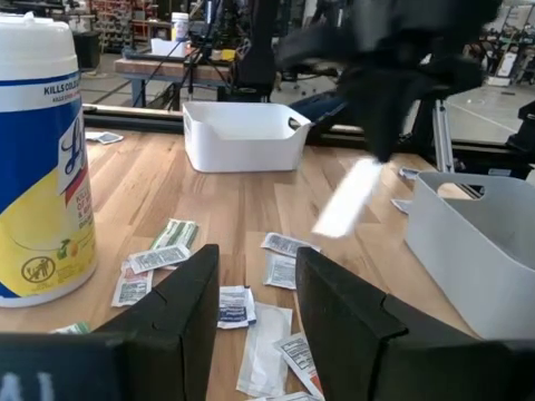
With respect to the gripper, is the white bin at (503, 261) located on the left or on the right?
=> Right, judging by the image.
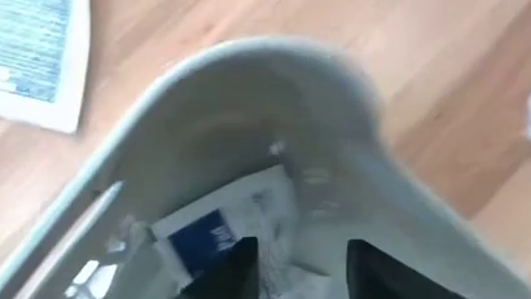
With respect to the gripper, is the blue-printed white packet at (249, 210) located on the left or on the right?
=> Left, judging by the image.
